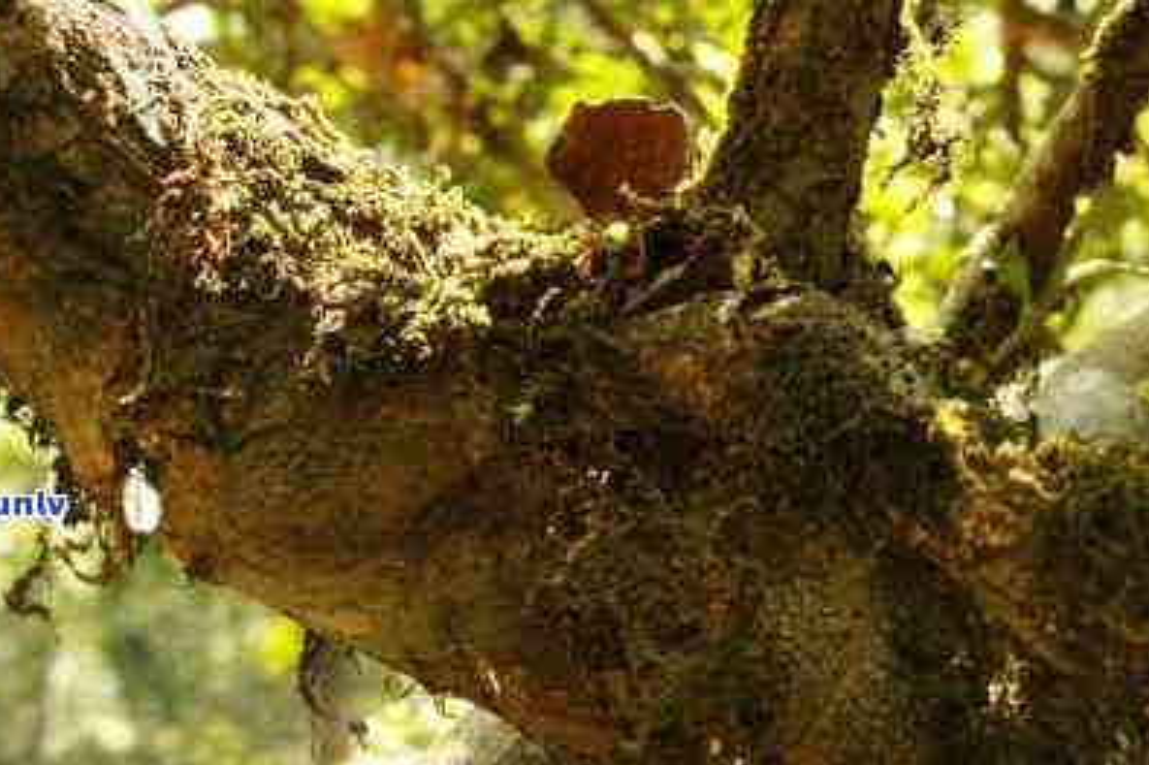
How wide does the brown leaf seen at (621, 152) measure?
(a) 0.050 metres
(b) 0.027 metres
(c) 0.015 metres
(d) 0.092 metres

(a) 0.050 metres

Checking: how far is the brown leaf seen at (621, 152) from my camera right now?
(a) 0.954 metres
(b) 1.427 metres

(a) 0.954 metres

